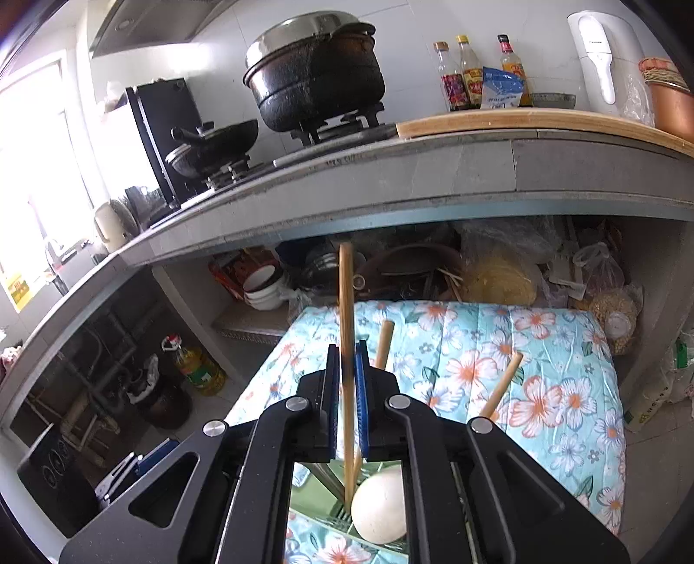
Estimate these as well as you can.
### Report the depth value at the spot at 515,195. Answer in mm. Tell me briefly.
Seen from the camera, the spot at 515,195 lies at a depth of 233 millimetres.

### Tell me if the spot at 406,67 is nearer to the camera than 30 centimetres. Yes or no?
no

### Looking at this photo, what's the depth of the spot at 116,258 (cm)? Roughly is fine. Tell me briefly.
The camera is separated from the spot at 116,258 by 72 centimetres.

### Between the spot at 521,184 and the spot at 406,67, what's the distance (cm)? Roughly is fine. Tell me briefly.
Going straight from the spot at 521,184 to the spot at 406,67 covers 64 centimetres.

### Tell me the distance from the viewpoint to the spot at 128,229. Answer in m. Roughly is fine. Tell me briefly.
Along the camera's viewing axis, the spot at 128,229 is 1.04 metres out.

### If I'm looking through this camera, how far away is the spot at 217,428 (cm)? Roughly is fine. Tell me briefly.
Looking through the camera, the spot at 217,428 is about 6 centimetres away.

